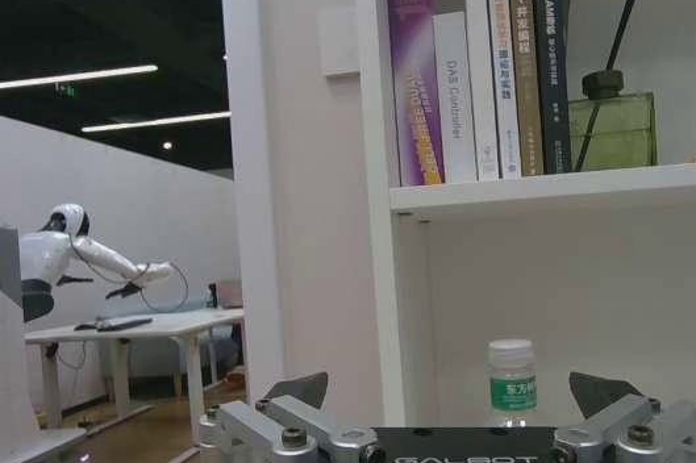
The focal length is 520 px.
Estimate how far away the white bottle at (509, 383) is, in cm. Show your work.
True size ~ 4.0 cm
Opposite edges: (490, 383), (536, 383)
Size in the image = 536 - 490 = 46 px
Depth = focal length * true size / size in the image = 520 * 4.0 / 46 = 45.2 cm
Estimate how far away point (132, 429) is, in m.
3.299
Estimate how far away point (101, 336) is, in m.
2.759
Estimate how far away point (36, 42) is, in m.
5.621
